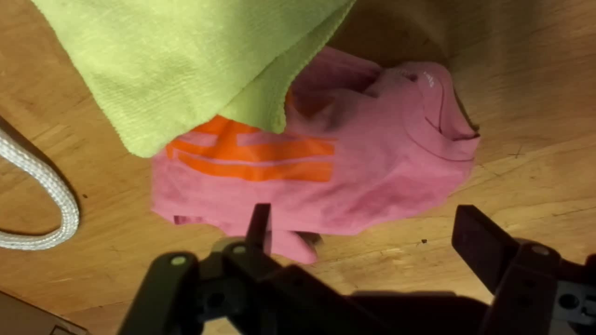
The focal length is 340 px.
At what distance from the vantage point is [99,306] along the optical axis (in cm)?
46.5

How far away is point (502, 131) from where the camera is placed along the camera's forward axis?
0.22 metres

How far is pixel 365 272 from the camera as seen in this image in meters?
0.35

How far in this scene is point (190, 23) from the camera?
15.3 centimetres

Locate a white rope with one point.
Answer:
[63,200]

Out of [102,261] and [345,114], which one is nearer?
[345,114]

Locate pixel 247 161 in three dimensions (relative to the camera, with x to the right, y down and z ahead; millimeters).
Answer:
(-30, -5, 197)

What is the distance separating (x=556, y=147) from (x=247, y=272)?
22.1cm

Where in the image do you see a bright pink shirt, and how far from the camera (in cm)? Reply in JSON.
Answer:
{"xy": [372, 181], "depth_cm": 20.3}

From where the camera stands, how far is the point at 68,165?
275 millimetres

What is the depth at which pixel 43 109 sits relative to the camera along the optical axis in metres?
0.24

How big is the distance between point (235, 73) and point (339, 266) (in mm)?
243

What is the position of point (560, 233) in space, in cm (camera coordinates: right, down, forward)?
(21.2, 5.2, 27.7)

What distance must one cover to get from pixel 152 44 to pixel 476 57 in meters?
0.17

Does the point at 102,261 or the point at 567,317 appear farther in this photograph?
the point at 102,261

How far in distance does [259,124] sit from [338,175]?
62 millimetres

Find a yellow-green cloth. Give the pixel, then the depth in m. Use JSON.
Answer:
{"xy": [186, 60], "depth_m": 0.162}

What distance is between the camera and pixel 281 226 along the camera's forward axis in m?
0.24

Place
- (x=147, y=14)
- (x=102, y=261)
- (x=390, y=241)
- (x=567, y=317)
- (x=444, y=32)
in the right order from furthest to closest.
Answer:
1. (x=102, y=261)
2. (x=390, y=241)
3. (x=444, y=32)
4. (x=147, y=14)
5. (x=567, y=317)

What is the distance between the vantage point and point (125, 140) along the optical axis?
0.18m
